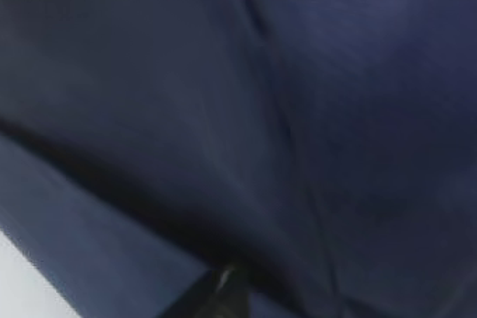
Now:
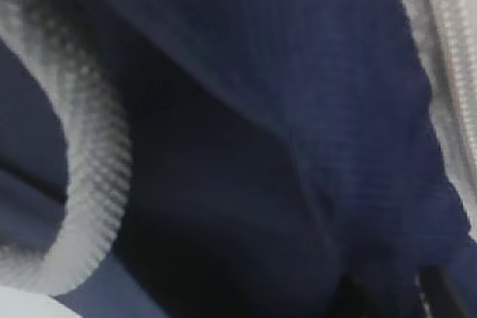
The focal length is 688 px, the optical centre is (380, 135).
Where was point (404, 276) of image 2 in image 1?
on the gripper
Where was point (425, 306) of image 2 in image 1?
on the gripper
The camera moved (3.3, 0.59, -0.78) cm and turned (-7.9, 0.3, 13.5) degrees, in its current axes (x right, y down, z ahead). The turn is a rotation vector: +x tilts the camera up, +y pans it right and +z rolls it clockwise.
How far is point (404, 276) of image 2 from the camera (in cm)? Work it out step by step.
In image 1: it moves with the camera, so can't triangulate
Depth by eye ≈ 10.8 cm
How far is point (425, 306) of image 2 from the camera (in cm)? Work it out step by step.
In image 1: it moves with the camera, so can't triangulate
Depth by eye ≈ 10.0 cm
